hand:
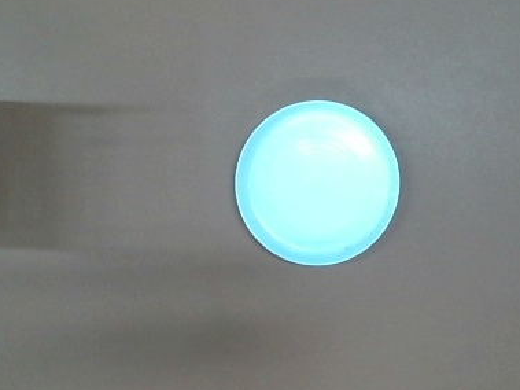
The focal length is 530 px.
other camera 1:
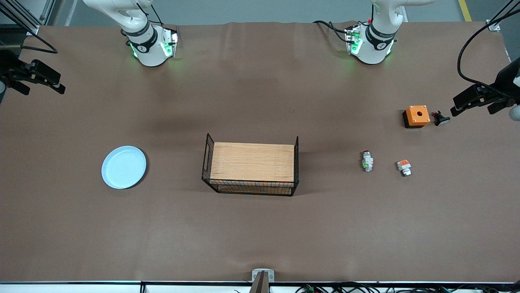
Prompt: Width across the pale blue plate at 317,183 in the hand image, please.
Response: 18.8 cm

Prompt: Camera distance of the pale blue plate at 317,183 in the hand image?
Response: 61.4 cm

